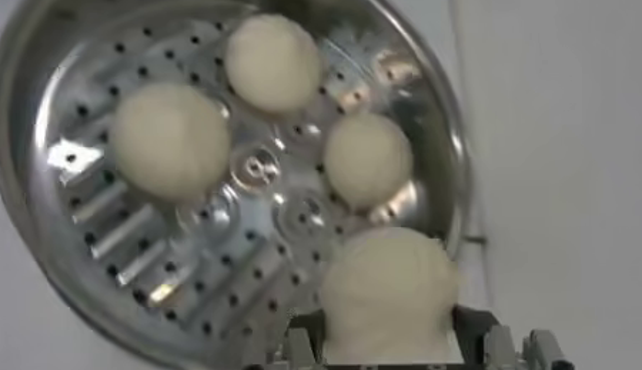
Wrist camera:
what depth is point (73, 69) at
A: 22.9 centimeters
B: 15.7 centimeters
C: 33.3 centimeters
C: 33.3 centimeters
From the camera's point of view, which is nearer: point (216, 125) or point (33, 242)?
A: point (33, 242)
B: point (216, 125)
A: point (33, 242)
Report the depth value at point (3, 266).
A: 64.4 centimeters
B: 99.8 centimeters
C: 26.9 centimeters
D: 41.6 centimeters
D: 41.6 centimeters
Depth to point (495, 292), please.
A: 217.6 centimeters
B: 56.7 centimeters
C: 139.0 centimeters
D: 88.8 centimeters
B: 56.7 centimeters
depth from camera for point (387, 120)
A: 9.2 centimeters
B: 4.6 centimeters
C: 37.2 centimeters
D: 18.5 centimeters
C: 37.2 centimeters
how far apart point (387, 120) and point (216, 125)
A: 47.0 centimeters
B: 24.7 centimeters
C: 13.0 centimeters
C: 13.0 centimeters
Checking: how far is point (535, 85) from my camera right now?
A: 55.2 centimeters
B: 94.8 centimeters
A: 55.2 centimeters
